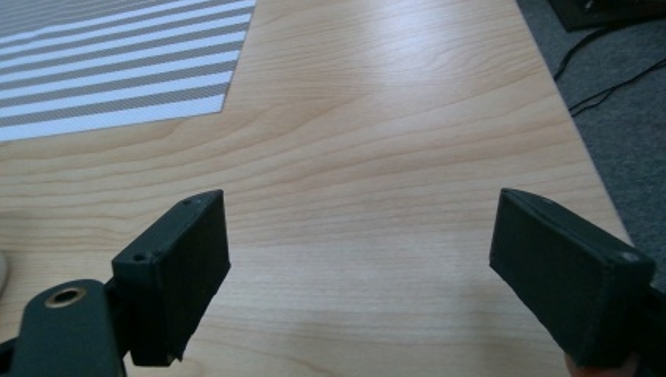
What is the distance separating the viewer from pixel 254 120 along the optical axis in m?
0.191

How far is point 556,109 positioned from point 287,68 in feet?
0.479

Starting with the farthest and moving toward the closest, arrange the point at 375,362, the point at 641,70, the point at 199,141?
the point at 641,70 → the point at 199,141 → the point at 375,362

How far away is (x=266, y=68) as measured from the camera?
0.707 feet

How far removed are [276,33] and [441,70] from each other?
119 millimetres

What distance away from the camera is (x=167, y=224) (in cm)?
7.5

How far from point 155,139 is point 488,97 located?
0.604 ft

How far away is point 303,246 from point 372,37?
0.140 metres

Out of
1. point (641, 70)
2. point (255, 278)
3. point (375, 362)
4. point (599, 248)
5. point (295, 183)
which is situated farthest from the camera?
point (641, 70)

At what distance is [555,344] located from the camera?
0.105m

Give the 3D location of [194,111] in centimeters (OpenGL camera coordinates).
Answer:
(-8.4, 4.7, -20.7)

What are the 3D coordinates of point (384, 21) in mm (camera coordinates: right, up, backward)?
(33, 106, -216)

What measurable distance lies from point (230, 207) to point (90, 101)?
0.160 m

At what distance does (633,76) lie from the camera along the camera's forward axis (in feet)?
3.452

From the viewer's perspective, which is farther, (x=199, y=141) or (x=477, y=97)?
(x=199, y=141)

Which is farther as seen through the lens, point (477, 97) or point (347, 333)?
point (477, 97)

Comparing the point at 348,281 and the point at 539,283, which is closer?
the point at 539,283

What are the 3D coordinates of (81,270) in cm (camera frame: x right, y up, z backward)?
(-11.9, -3.9, -16.0)

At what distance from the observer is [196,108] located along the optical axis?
20.8 cm

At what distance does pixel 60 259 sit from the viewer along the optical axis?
0.166 metres

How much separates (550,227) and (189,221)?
0.078m

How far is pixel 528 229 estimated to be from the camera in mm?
79

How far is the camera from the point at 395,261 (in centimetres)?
13.1
